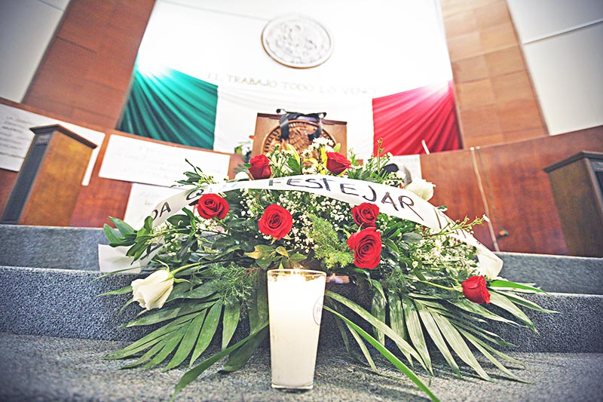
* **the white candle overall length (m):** 0.18
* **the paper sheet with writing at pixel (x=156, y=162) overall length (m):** 0.99
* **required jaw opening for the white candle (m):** 0.07
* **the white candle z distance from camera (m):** 0.56
